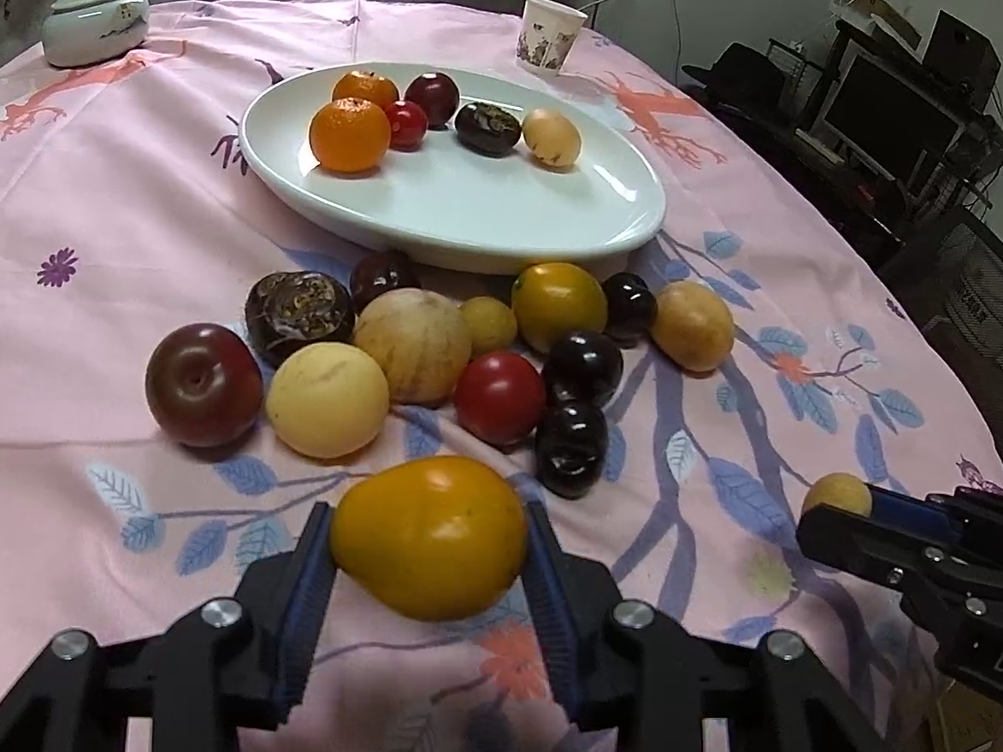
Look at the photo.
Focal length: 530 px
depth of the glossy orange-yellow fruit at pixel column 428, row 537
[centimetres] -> 10cm
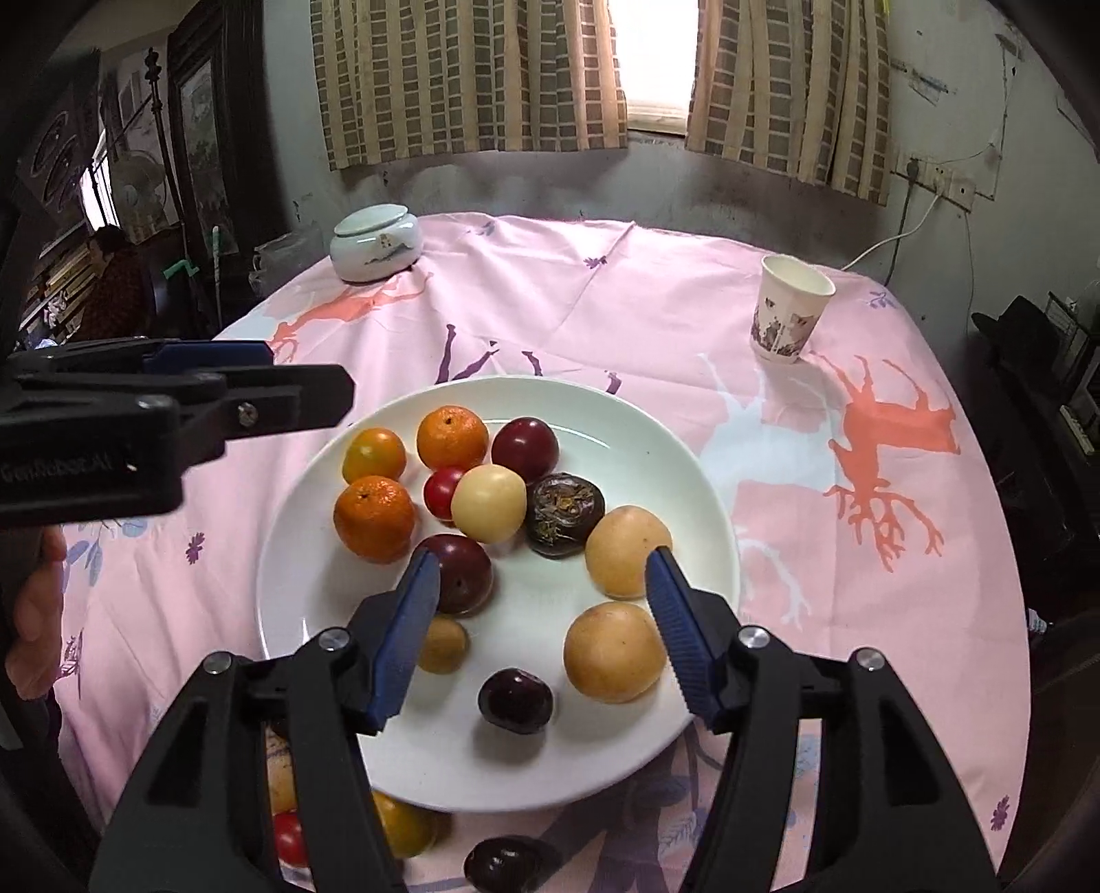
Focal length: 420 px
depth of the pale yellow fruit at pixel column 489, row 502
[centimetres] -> 20cm
